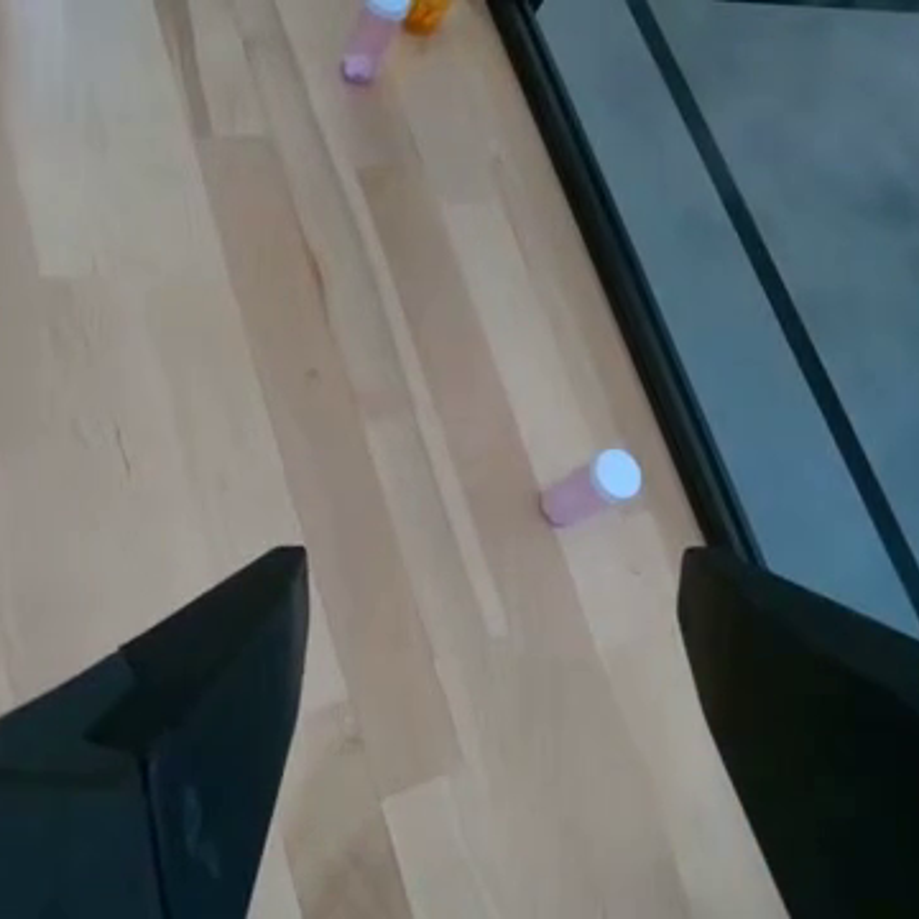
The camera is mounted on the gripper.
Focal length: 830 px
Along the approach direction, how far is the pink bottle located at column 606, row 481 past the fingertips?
Ignoring sideways offset, the pink bottle located at column 606, row 481 is ahead of the fingertips along the gripper's pointing direction by 29.1 centimeters.
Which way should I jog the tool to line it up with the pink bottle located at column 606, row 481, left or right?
From the hand's current position, the pink bottle located at column 606, row 481 is to the right.
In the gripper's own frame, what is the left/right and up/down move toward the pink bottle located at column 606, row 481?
To center the pink bottle located at column 606, row 481 on the tool axis, the gripper moves 8.8 centimeters to the right and 10.2 centimeters down.
